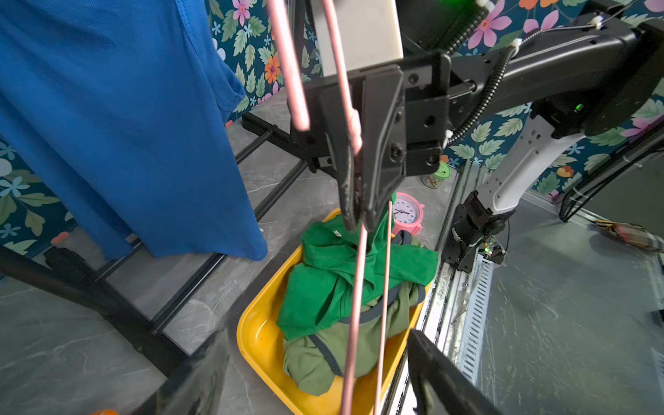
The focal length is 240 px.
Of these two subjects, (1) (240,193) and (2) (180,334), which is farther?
(2) (180,334)

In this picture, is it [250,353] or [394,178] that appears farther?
[250,353]

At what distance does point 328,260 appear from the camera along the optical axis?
17.19 inches

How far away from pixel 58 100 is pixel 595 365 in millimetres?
969

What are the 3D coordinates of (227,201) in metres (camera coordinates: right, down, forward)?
(-0.164, -0.009, 0.358)

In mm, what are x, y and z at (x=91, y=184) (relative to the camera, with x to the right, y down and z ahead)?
(-323, -29, 300)

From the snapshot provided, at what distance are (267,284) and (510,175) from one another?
0.495 m

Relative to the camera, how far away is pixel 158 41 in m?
0.207

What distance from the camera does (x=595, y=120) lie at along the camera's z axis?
0.329m

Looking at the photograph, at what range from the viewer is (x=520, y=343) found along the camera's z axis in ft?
1.673

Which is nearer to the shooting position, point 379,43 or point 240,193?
point 379,43

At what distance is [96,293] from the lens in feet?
1.126

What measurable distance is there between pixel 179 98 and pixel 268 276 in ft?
1.160

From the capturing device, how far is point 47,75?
0.214 meters

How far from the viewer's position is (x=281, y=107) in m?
0.851

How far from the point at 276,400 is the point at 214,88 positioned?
0.445 meters

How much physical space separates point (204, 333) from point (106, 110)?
36.0 centimetres

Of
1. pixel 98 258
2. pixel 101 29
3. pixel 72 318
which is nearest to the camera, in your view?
pixel 101 29

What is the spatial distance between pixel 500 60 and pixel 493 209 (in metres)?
0.349

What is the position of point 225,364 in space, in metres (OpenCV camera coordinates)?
(-0.038, 0.053, 0.083)

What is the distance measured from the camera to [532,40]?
0.868 ft

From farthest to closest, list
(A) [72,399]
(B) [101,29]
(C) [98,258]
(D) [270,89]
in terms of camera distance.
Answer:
1. (D) [270,89]
2. (C) [98,258]
3. (A) [72,399]
4. (B) [101,29]

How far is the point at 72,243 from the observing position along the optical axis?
47.4cm
